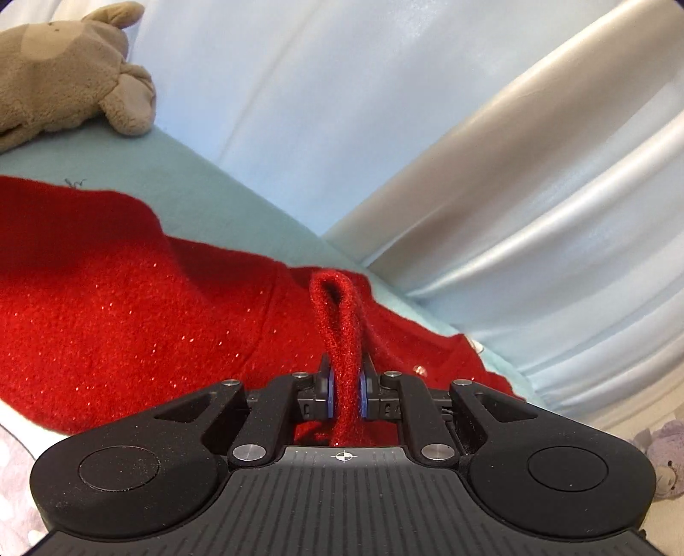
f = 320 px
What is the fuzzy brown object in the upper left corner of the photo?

A plush toy

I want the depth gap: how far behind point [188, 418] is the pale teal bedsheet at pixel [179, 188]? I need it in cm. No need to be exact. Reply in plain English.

The front-to-back separation from point [188, 418] back to the pale teal bedsheet at pixel [179, 188] is 21 cm.

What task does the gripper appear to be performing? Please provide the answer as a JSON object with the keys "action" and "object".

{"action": "grasping and handling", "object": "red sparkly fabric item"}

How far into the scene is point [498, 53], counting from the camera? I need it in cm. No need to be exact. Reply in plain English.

The depth of point [498, 53] is 22 cm.

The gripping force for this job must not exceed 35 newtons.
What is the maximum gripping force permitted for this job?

The maximum permitted gripping force is 35 newtons.

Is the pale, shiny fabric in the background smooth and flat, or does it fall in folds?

The pale, shiny fabric falls in folds.

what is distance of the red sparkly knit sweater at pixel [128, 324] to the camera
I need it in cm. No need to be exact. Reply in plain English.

Looking through the camera, the red sparkly knit sweater at pixel [128, 324] is about 16 cm away.

